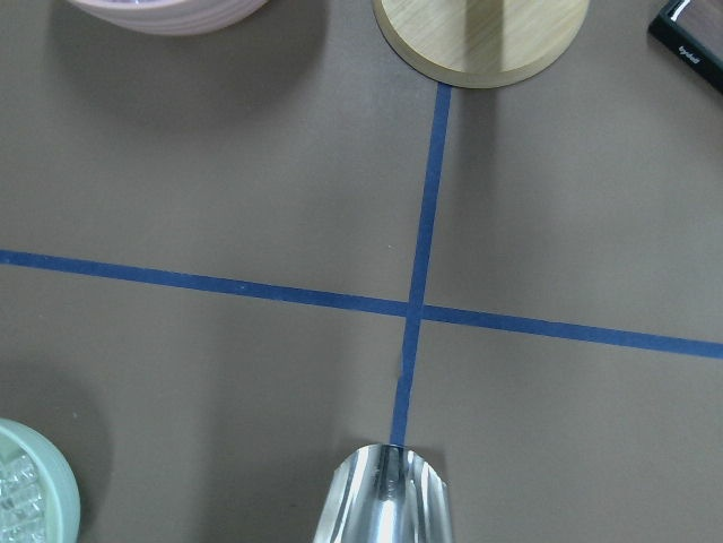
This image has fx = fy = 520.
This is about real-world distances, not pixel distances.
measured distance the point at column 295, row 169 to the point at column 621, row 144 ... 223 millimetres.
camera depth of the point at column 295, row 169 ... 363 millimetres.
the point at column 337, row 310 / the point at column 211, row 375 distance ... 95 millimetres.
